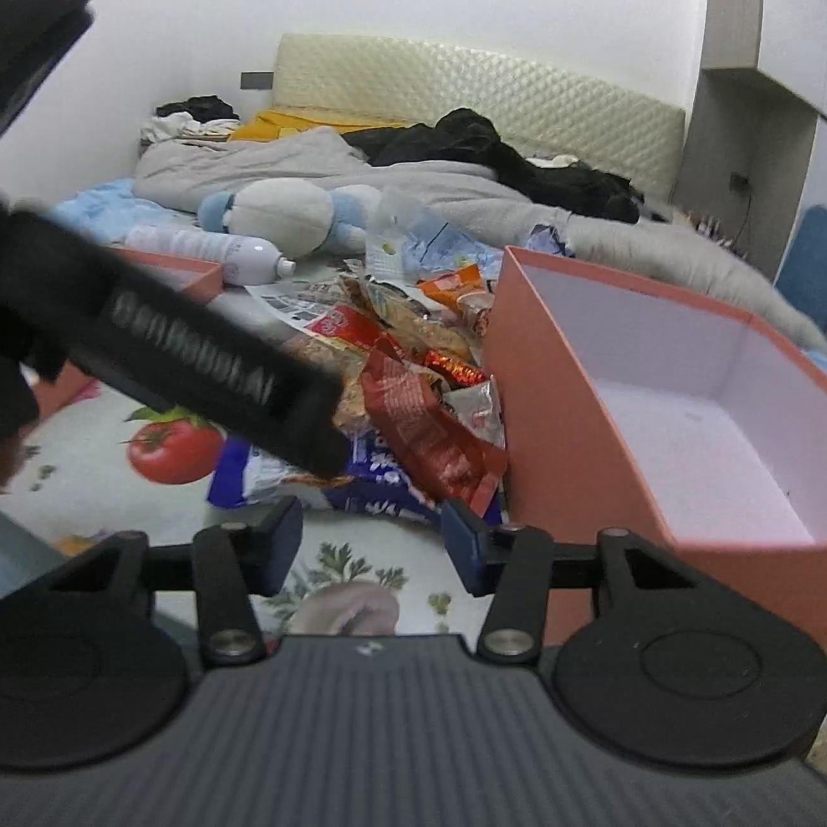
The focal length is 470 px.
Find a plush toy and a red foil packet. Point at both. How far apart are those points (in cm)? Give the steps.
Plush toy: at (292, 214), depth ≈ 53.2 cm
Red foil packet: at (444, 457), depth ≈ 27.3 cm
Gap across the image ≈ 28.8 cm
Depth gap = 53.2 - 27.3 = 25.9 cm
Distance = √(gap across the image² + depth gap²) = √(28.8² + 25.9²) = 38.7 cm
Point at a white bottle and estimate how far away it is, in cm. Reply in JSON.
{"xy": [249, 259], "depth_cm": 50.2}
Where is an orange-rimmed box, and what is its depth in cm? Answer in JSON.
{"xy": [659, 411], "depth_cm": 41.3}
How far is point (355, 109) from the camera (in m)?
1.749
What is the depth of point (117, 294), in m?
0.085
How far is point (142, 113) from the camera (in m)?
1.596
